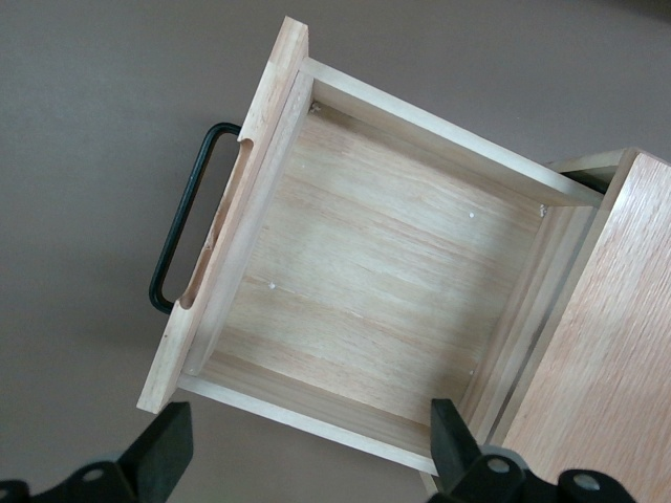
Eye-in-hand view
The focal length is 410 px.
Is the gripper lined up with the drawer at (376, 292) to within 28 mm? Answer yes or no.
No

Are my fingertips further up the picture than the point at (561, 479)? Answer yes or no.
Yes

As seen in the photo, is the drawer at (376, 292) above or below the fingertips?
Above

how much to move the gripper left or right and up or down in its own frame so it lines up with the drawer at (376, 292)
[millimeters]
right 51 and down 22

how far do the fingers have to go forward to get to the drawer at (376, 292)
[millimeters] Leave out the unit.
237

